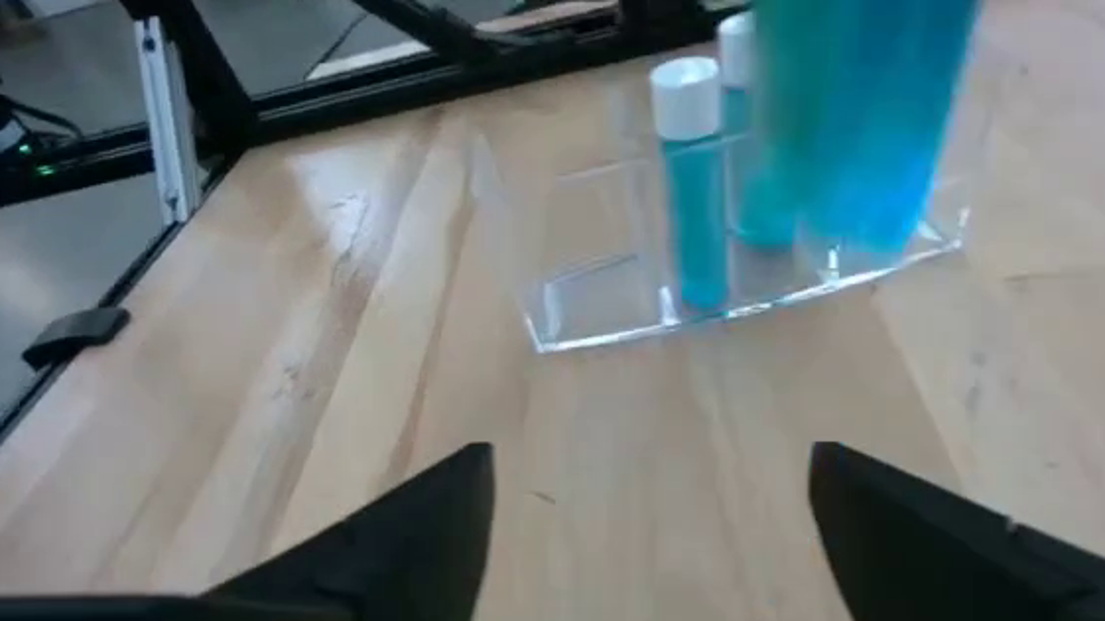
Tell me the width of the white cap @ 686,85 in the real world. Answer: Close to 22 mm.
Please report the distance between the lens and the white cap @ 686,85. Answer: Close to 202 mm.
